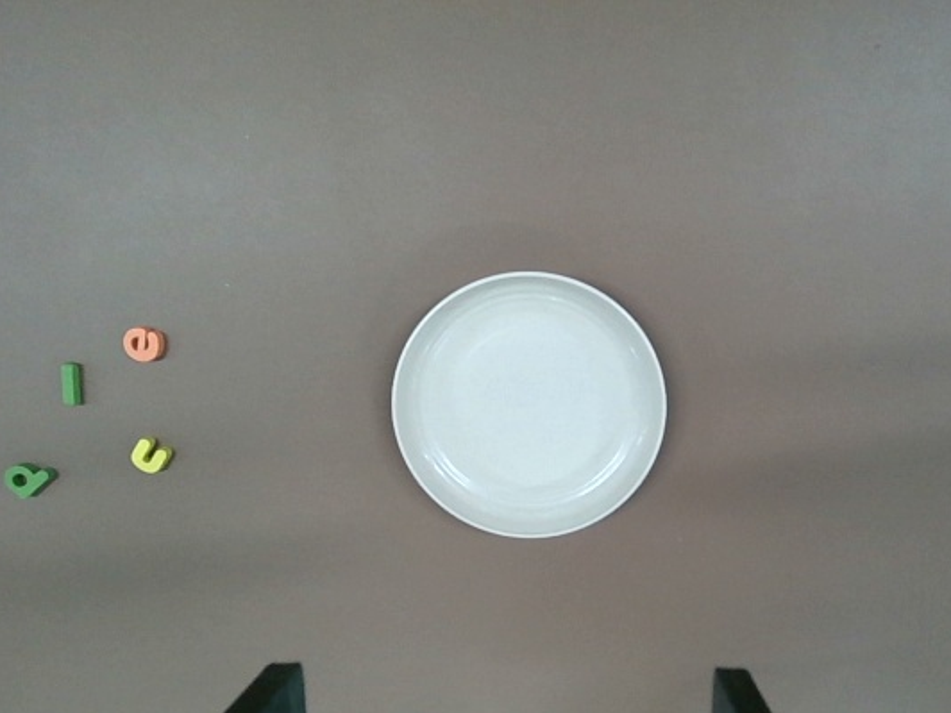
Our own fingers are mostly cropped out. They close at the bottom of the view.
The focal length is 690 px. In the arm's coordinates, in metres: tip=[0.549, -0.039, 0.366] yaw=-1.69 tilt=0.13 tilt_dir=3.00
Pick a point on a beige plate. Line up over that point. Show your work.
Beige plate: pixel (528, 404)
Where the gripper would land: (542, 394)
Offset right in the image ≈ -0.011 m
Offset up in the image ≈ -0.007 m
Image right, in the arm's axes = (cos(yaw), sin(yaw)) = (cos(-1.69), sin(-1.69)) = (-0.119, -0.993)
Image up, in the arm's axes = (-sin(yaw), cos(yaw)) = (0.993, -0.119)
Move = offset right * image right + offset up * image up = -0.011 * (-0.119, -0.993) + (-0.007) * (0.993, -0.119) = (-0.006, 0.012) m
Target = tip + move = (0.549, -0.039) + (-0.006, 0.012) = (0.543, -0.027) m
Distance to move = sqrt((-0.006)^2 + 0.012^2) = 0.013 m
Already lined up (within 0.02 m)? 0.013 < 0.02, so yes
